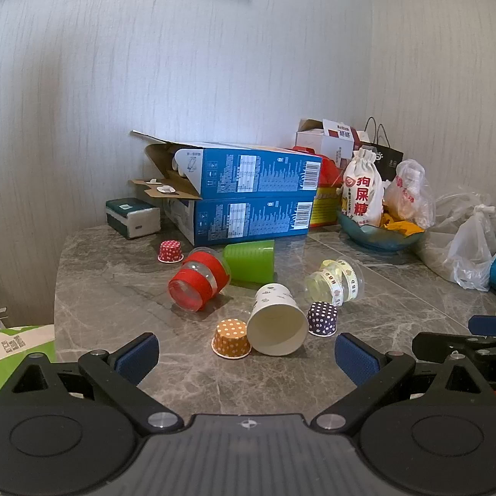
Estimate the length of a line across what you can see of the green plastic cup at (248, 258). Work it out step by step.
True span ~ 6.3 cm
Edges: (248, 242), (248, 281)
Apparent span = 281 - 242 = 39 px
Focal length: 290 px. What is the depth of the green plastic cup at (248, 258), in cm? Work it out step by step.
Distance from the camera = focal length * true span / apparent span = 290 * 6.3 / 39 = 46.8 cm
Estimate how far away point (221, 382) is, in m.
0.285
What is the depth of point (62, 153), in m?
0.546
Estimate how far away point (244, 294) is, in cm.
44.2
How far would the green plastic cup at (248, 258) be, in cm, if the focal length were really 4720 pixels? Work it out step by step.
Distance from the camera = focal length * true span / apparent span = 4720 * 6.3 / 39 = 762.5 cm
